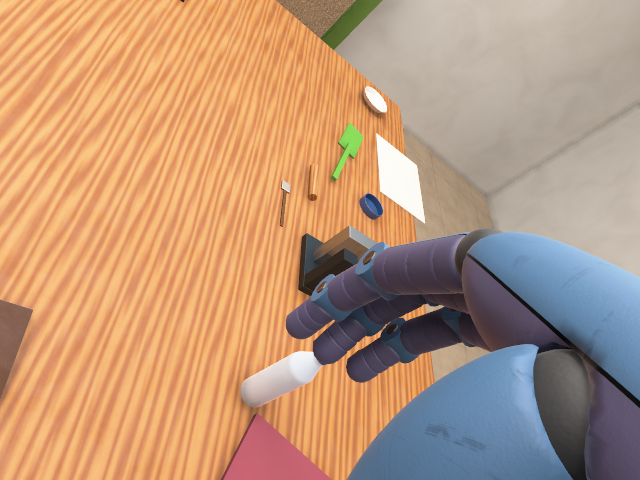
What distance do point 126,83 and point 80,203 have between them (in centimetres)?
43.8

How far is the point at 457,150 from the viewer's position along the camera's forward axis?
190.20 inches

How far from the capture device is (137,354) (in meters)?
1.02

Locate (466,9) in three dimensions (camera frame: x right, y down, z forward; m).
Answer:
(1.097, -1.726, 3.827)

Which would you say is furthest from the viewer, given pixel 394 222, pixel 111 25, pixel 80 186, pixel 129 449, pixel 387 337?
pixel 394 222

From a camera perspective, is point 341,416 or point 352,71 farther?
point 352,71

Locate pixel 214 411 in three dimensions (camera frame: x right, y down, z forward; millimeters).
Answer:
(-221, 359, 1071)

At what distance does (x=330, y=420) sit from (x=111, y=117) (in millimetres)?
934

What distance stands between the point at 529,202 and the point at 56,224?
4.54 meters

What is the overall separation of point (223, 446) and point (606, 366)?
1.08m

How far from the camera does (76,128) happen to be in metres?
1.19

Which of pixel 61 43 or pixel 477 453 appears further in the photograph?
pixel 61 43

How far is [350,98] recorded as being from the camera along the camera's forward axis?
7.570 ft

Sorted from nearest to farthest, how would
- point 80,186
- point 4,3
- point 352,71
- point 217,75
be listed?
point 80,186 → point 4,3 → point 217,75 → point 352,71

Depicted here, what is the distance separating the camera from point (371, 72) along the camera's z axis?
167.03 inches

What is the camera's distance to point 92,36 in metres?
1.37

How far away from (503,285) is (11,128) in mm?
1207

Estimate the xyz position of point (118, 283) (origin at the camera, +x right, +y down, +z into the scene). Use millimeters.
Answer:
(-419, 91, 1064)

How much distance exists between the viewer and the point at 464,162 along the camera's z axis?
4939 mm

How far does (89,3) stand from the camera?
1425 mm

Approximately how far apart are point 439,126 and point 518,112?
68.3 centimetres

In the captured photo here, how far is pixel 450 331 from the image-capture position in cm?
19.7

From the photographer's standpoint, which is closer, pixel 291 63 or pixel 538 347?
pixel 538 347
